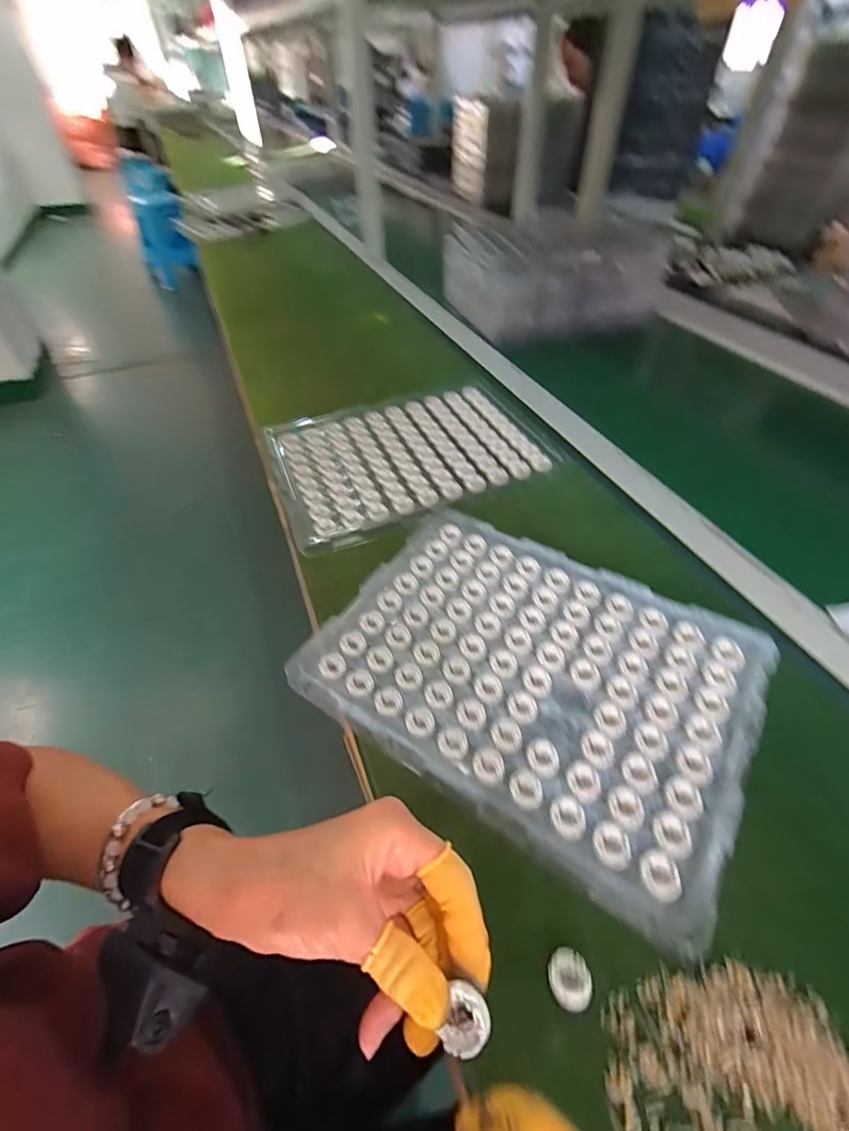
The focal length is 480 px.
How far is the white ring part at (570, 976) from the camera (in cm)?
27.8
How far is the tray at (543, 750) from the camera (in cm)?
41.5
